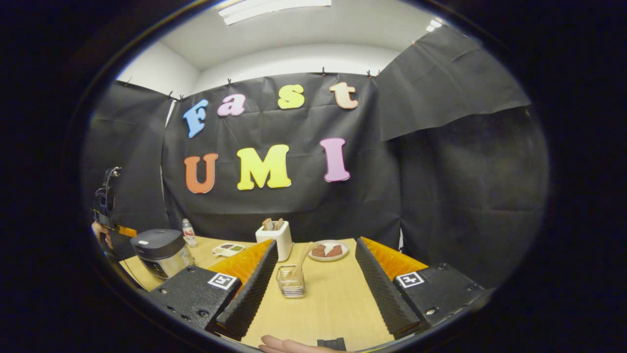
Query: What distance separates the chopstick holder at pixel (291,283) from the camera?
Options: 65.4 cm | 36.2 cm
Result: 36.2 cm
Query: What distance separates point (286,142) from the camera?
Options: 102.7 cm | 206.8 cm
Result: 102.7 cm
Query: What distance separates point (376,202) from the camera?
Options: 44.4 cm | 98.9 cm | 66.2 cm
Result: 98.9 cm
Query: What distance separates point (316,123) from the camera?
Options: 57.2 cm | 103.5 cm
Result: 103.5 cm
Query: What distance separates point (285,157) from the camera?
Options: 56.4 cm | 181.4 cm | 101.2 cm | 31.5 cm
Result: 101.2 cm
Query: What distance separates point (374,155) from the camera?
Options: 100.6 cm | 165.6 cm
Result: 100.6 cm
Query: What depth does the camera see point (320,122) at?
Options: 103.4 cm | 184.6 cm
Result: 103.4 cm
